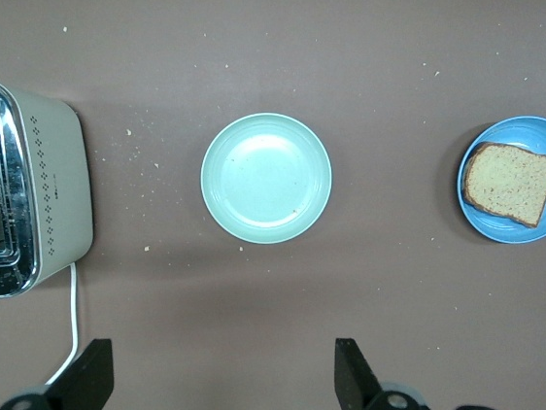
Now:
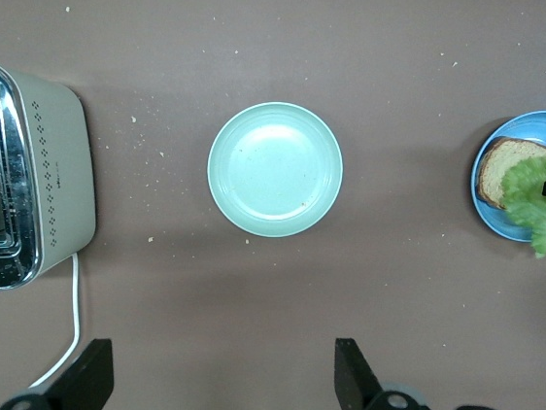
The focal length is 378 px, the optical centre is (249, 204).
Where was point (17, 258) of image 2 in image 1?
[15, 267]
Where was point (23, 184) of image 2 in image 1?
[22, 194]
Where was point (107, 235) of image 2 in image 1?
[104, 245]
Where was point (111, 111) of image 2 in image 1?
[107, 124]
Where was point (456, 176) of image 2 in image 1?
[442, 181]
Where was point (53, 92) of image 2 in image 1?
[51, 108]
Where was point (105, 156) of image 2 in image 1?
[102, 168]
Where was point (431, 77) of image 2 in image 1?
[415, 86]
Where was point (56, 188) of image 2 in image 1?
[54, 199]
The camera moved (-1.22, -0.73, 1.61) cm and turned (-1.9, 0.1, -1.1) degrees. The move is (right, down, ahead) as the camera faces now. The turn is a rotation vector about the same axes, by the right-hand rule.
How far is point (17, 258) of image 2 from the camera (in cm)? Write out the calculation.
Same point in image 1: (15, 267)
Lens distortion: small
With the camera's turn undone = (15, 267) rotated by (1.9, -0.1, 1.1) degrees = (14, 250)
Parallax in y = 250 − 258 = -8 px, too small to triangulate
Depth ≈ 40.7 cm
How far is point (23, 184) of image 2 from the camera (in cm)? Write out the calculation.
Same point in image 1: (22, 194)
Lens distortion: small
With the camera's turn undone = (22, 194) rotated by (1.9, -0.1, 1.1) degrees = (21, 177)
Parallax in y = 177 − 184 = -7 px, too small to triangulate
Depth ≈ 39.4 cm
